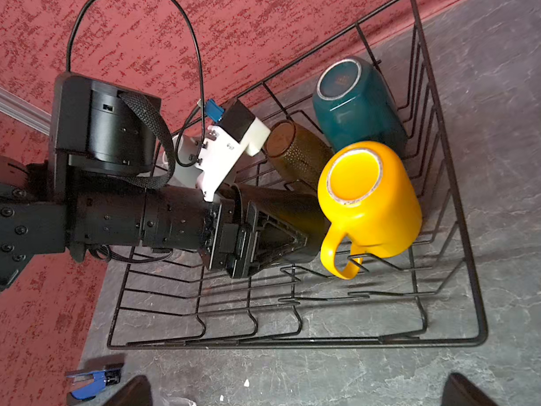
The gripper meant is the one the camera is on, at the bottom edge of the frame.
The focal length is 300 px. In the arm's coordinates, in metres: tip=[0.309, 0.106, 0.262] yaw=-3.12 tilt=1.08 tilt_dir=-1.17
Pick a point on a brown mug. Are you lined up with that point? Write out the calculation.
Brown mug: at (298, 153)
Where the gripper would land if lowered straight down: (445, 391)
Error right in the picture ≈ -0.089 m
Error up in the picture ≈ 0.239 m
Picture right, in the arm's axes = (cos(yaw), sin(yaw)) = (cos(-3.12), sin(-3.12)) = (-1.000, -0.022)
Picture up, in the arm's axes = (-sin(yaw), cos(yaw)) = (0.022, -1.000)
Move = error right · picture right + error up · picture up = -0.089 · (-1.000, -0.022) + 0.239 · (0.022, -1.000) = (0.094, -0.237) m
Goal = tip + move = (0.309, 0.106) + (0.094, -0.237) = (0.403, -0.131) m
Distance to move = √(0.094² + (-0.237)²) = 0.255 m
Lined up (within 0.02 m)? 0.255 ≥ 0.02, so no
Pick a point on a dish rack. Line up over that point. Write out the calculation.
Dish rack: at (408, 302)
Where the gripper would land if lowered straight down: (445, 391)
Error right in the picture ≈ -0.018 m
Error up in the picture ≈ 0.079 m
Picture right, in the arm's axes = (cos(yaw), sin(yaw)) = (cos(-3.12), sin(-3.12)) = (-1.000, -0.022)
Picture up, in the arm's axes = (-sin(yaw), cos(yaw)) = (0.022, -1.000)
Move = error right · picture right + error up · picture up = -0.018 · (-1.000, -0.022) + 0.079 · (0.022, -1.000) = (0.020, -0.079) m
Goal = tip + move = (0.309, 0.106) + (0.020, -0.079) = (0.329, 0.027) m
Distance to move = √(0.020² + (-0.079)²) = 0.081 m
Lined up before moving (within 0.02 m)? 0.081 ≥ 0.02, so no
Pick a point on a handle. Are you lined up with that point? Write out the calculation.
Handle: at (334, 238)
Where the gripper would land if lowered straight down: (445, 391)
Error right in the picture ≈ -0.046 m
Error up in the picture ≈ 0.115 m
Picture right, in the arm's axes = (cos(yaw), sin(yaw)) = (cos(-3.12), sin(-3.12)) = (-1.000, -0.022)
Picture up, in the arm's axes = (-sin(yaw), cos(yaw)) = (0.022, -1.000)
Move = error right · picture right + error up · picture up = -0.046 · (-1.000, -0.022) + 0.115 · (0.022, -1.000) = (0.049, -0.114) m
Goal = tip + move = (0.309, 0.106) + (0.049, -0.114) = (0.358, -0.008) m
Distance to move = √(0.049² + (-0.114)²) = 0.124 m
Lined up (within 0.02 m)? 0.124 ≥ 0.02, so no
